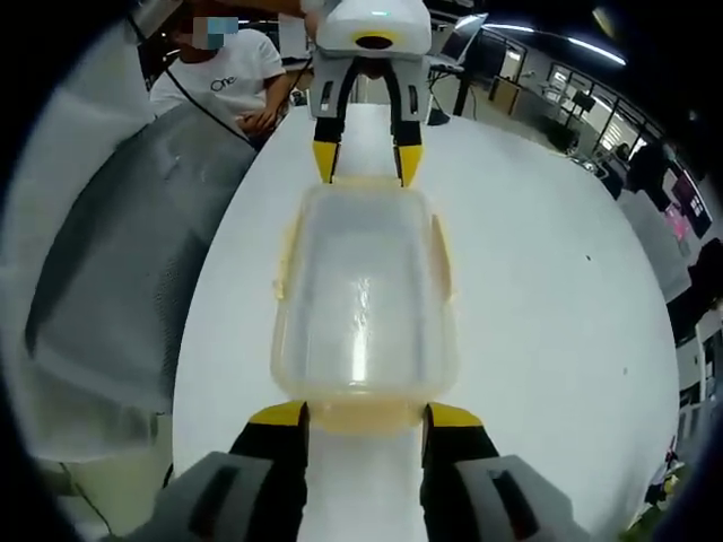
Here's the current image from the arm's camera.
Question: What's the camera depth reading for the point at [503, 168]?
Answer: Approximately 37.9 centimeters.

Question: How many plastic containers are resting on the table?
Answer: One container.

Question: Distance from camera to the container at [364, 294]: does it exceed 10 centimeters?
Answer: Yes.

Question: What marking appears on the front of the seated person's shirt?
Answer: The printed word "One".

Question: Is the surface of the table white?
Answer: Yes, it is white.

